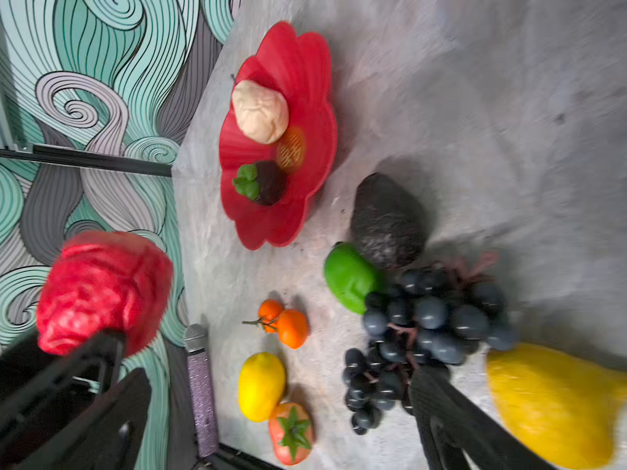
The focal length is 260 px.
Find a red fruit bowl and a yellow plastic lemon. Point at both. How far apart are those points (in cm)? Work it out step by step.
Red fruit bowl: pixel (290, 62), depth ≈ 32.6 cm
Yellow plastic lemon: pixel (262, 379), depth ≈ 33.9 cm
Offset in the image plane ≈ 37.4 cm
Depth offset = 33.9 − 32.6 = 1.3 cm
Total distance = √(offset in the image plane² + depth offset²) = √(37.4² + 1.3²) = 37.4 cm
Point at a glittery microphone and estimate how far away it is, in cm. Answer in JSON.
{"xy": [202, 390], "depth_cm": 56.2}
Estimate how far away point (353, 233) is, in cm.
21.8
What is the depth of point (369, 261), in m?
0.21
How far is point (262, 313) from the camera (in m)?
0.37
